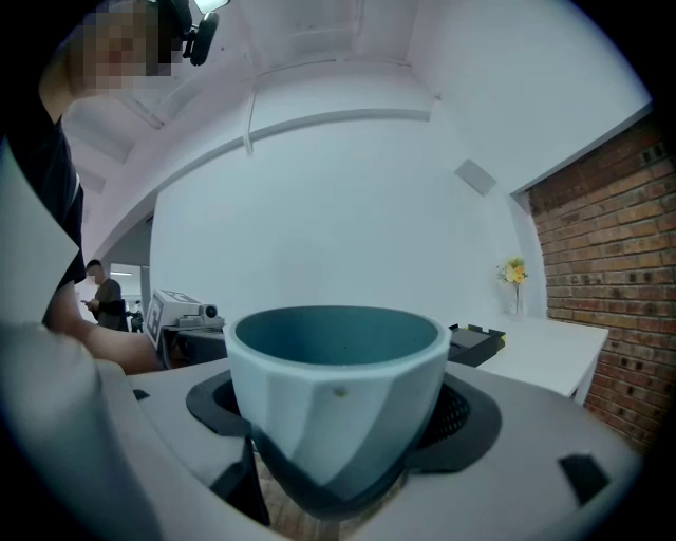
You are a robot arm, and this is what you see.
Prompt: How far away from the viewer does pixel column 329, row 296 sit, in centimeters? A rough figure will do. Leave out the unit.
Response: 69

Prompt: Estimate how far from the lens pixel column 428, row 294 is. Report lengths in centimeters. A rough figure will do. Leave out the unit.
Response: 67

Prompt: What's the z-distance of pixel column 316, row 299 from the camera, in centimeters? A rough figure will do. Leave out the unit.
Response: 69

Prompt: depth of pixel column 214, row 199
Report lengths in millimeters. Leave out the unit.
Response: 752

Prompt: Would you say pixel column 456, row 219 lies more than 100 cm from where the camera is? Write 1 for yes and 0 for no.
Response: 0

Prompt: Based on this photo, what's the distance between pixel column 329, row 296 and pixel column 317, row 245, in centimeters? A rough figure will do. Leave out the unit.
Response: 23

